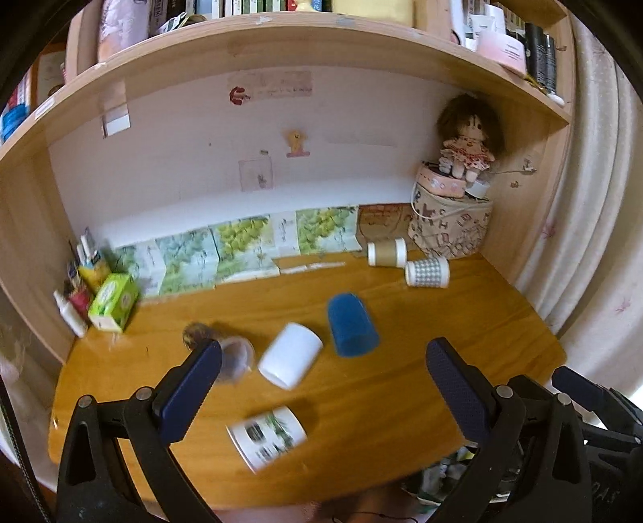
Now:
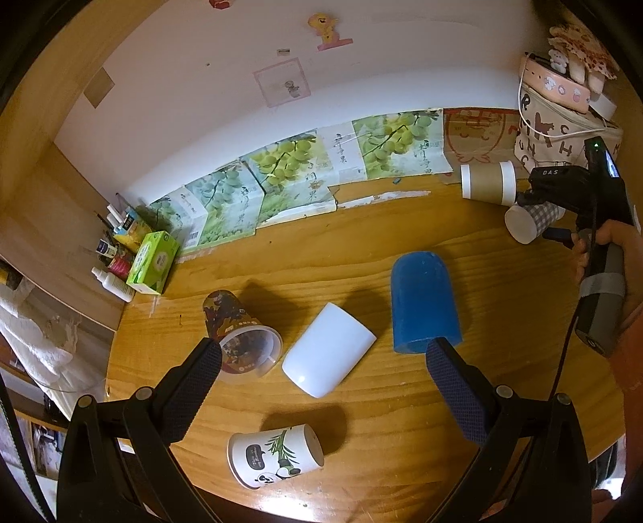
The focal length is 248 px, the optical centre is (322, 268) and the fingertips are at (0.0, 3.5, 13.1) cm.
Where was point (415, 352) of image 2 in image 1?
[350, 355]
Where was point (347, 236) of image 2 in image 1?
[290, 290]
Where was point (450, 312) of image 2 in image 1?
[370, 329]
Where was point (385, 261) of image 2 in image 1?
[318, 305]
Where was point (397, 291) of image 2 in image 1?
[334, 317]
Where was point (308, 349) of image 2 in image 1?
[281, 350]
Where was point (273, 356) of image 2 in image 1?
[248, 364]
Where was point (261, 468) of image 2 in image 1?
[261, 439]
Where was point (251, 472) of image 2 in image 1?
[253, 445]
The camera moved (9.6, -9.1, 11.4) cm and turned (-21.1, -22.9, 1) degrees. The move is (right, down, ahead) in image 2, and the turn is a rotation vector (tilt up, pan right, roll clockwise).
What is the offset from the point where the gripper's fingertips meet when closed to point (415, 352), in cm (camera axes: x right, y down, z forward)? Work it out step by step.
Same point in image 1: (350, 355)
Lens distortion: small
With the camera's turn undone = (350, 355) rotated by (21.1, 22.9, -1) degrees = (458, 263)
Disparity in y = 263 - 352 = -89 px
Pixels from centre = 263 - 268 = -5 px
Depth = (focal length * move down - pixels from centre * move ahead) / disparity = (248 * (-9.1) - (-5) * 11.4) / (-89) = (-2256.8 - (-57)) / (-89) = -2199.8 / (-89) = 24.7 cm
Right of the camera ~ 10.2 cm
Down from the camera ~ 9.2 cm
Offset = (right, down, depth) - fingertips = (10.2, 9.2, 24.7) - (0.0, 3.5, 13.1) = (10.2, 5.7, 11.6) cm
Would closing now pinch that exact spot? no
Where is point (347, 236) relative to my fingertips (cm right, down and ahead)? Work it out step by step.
Same point in image 1: (290, 290)
Lens distortion: small
With the camera's turn undone = (290, 290) rotated by (21.1, 22.9, -1) degrees = (392, 194)
Disparity in x = 392 - 347 = 45 px
Pixels from centre = 392 - 322 = 70 px
Depth = (focal length * move right - pixels from centre * move ahead) / disparity = (248 * 9.6 - 70 * 11.4) / 45 = (2380.8 - 798) / 45 = 1582.8 / 45 = 35.2 cm
Right of the camera = (x - centre x) * depth / focal length = (347 - 322) * 35.2 / 248 = 3.5 cm
Down from the camera = (y - centre y) * depth / focal length = (236 - 268) * 35.2 / 248 = -4.5 cm
Offset = (right, down, depth) - fingertips = (3.5, -4.5, 35.2) - (0.0, 3.5, 13.1) = (3.5, -8.0, 22.1) cm
Would closing now pinch that exact spot? no
